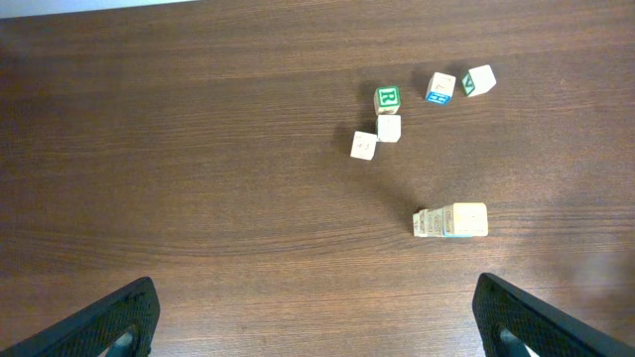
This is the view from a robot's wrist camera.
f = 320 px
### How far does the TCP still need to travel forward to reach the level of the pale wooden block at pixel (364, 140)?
34.7 centimetres.

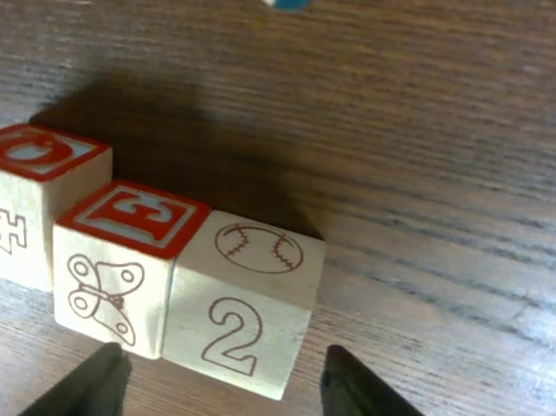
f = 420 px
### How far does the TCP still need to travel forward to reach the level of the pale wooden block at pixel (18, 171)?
1.5 centimetres.

